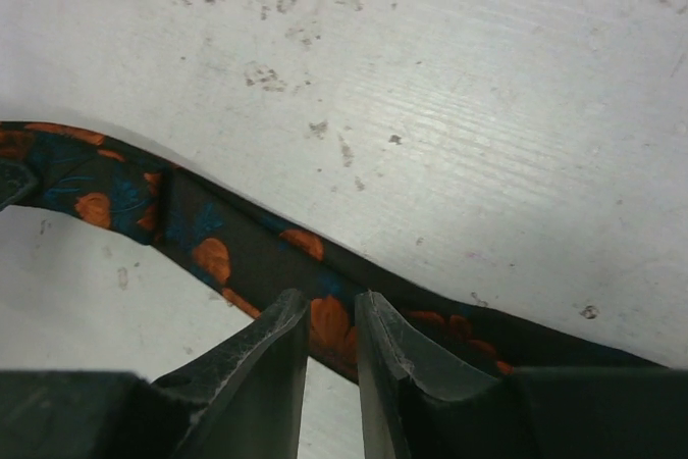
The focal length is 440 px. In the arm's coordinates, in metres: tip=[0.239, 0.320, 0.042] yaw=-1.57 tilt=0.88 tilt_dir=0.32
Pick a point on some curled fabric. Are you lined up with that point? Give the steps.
Curled fabric: at (248, 252)
Going straight down, the gripper lands at: (354, 288)
Error right in the picture ≈ -0.049 m
Error up in the picture ≈ 0.012 m
Picture right, in the arm's axes = (cos(yaw), sin(yaw)) = (cos(-1.57), sin(-1.57)) = (0.001, -1.000)
Picture up, in the arm's axes = (-sin(yaw), cos(yaw)) = (1.000, 0.001)
Move = error right × picture right + error up × picture up = -0.049 × (0.001, -1.000) + 0.012 × (1.000, 0.001) = (0.012, 0.049) m
New position = tip + move = (0.239, 0.320) + (0.012, 0.049) = (0.251, 0.369) m
Distance to move = √(0.012² + 0.049²) = 0.050 m
Lined up (within 0.02 m)? 0.050 ≥ 0.02, so no
